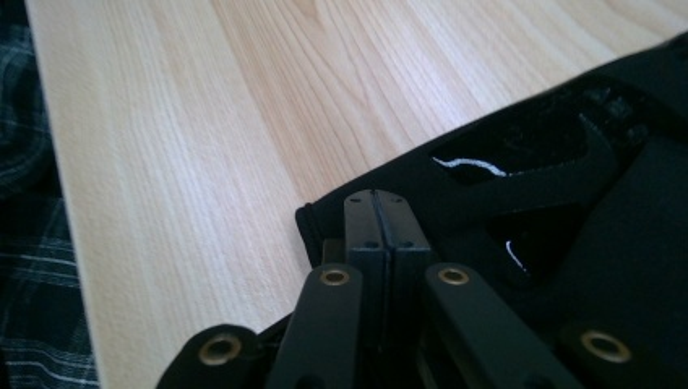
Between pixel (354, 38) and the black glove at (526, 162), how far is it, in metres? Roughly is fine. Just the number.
0.09
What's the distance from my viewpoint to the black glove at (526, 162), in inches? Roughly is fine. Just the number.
4
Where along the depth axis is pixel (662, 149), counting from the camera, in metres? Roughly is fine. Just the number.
0.11
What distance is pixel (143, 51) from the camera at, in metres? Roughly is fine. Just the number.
0.16
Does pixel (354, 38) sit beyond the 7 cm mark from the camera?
yes
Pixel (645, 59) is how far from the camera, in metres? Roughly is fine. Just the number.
0.13
